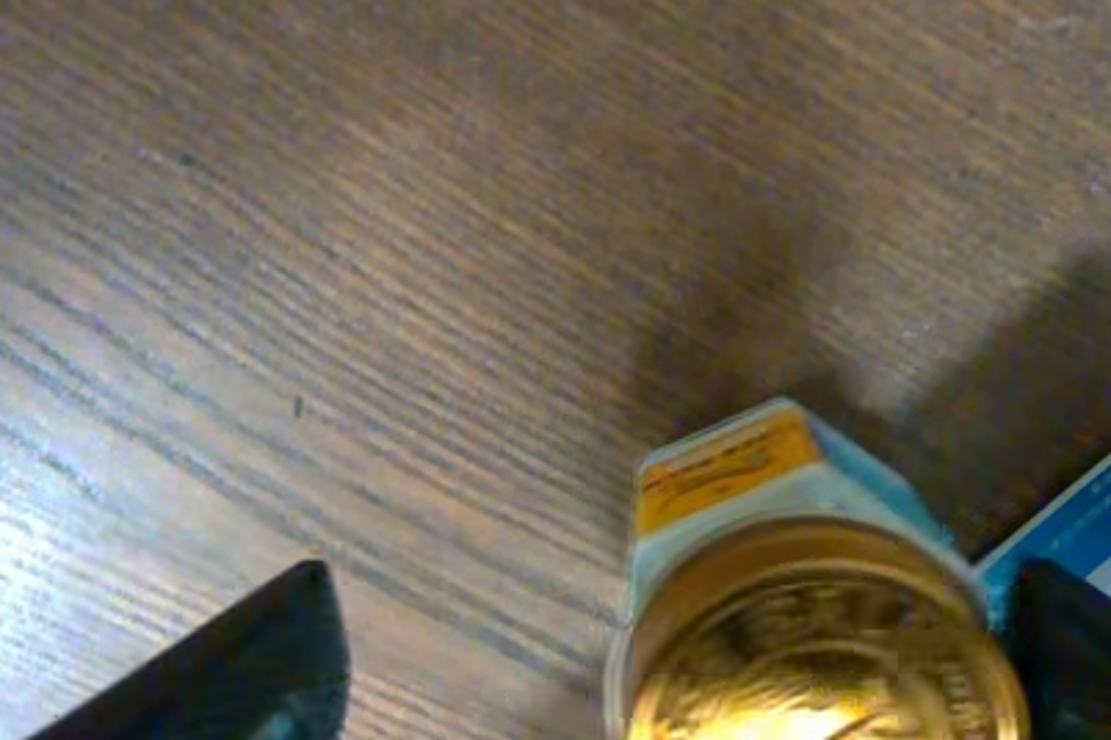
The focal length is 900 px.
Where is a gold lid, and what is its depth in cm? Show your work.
Location: (816, 672)
Edges: (628, 651), (999, 651)
Size in the image = 999 - 628 = 371 px
Actual size ~ 3.4 cm
Distance = focal length * actual size / size in the image = 900 * 3.4 / 371 = 8.2 cm
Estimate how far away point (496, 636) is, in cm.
13.9
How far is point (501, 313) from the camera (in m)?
0.133
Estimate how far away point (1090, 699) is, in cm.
7.7
